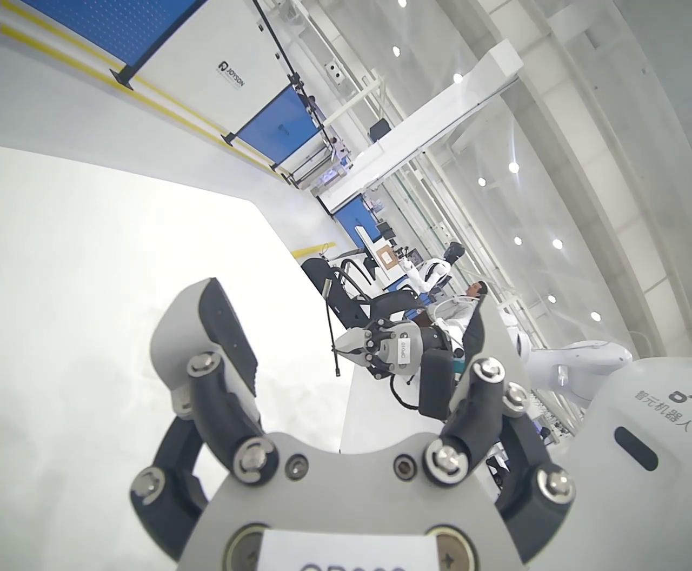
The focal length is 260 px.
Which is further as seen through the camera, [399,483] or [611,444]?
[611,444]

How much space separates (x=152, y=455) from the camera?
223 millimetres

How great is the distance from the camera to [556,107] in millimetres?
3174

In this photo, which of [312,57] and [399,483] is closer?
[399,483]

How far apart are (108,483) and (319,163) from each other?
209.41 inches

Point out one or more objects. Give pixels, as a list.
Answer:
- zip tie (331,325)

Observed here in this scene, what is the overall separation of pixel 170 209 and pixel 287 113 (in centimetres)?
358.1

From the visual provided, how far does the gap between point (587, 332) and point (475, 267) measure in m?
2.56

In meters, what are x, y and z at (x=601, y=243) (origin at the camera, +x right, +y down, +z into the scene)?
(4.290, -0.721, 4.196)

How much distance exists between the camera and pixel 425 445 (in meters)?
0.06

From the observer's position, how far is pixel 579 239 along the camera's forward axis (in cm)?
450.1

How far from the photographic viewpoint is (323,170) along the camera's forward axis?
5.01 metres

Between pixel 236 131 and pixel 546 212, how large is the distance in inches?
204.01

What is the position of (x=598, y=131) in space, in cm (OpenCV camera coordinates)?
(334.5, -209.8, 320.3)

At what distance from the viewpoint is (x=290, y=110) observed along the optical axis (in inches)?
128.78

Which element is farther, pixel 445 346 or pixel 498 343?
pixel 445 346

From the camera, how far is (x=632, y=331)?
451.9 centimetres

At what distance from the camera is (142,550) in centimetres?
17.4
